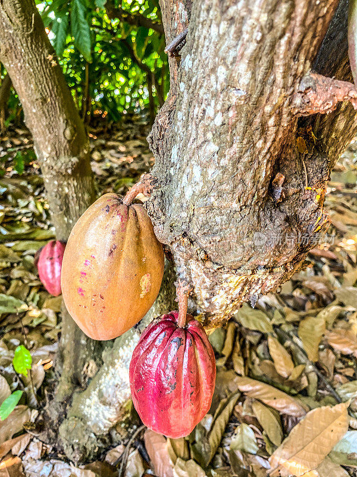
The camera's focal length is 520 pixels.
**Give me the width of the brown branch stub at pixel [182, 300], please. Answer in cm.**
1.2 centimetres

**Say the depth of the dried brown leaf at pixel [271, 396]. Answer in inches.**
34.5 inches

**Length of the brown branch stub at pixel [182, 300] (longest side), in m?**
0.056 metres

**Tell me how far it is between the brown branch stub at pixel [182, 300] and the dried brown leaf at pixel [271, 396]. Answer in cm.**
36.7 centimetres

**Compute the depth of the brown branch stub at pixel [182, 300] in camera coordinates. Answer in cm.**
60.2 centimetres

